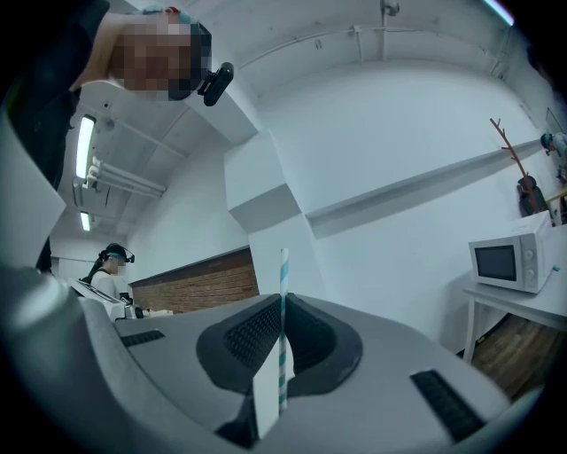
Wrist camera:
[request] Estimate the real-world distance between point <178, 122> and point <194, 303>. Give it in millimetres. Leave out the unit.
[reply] 2161
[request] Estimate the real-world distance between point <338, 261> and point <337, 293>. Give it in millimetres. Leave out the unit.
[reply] 206
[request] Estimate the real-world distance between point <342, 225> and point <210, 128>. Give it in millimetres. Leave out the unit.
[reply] 1945
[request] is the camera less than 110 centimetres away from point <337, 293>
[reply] Yes.
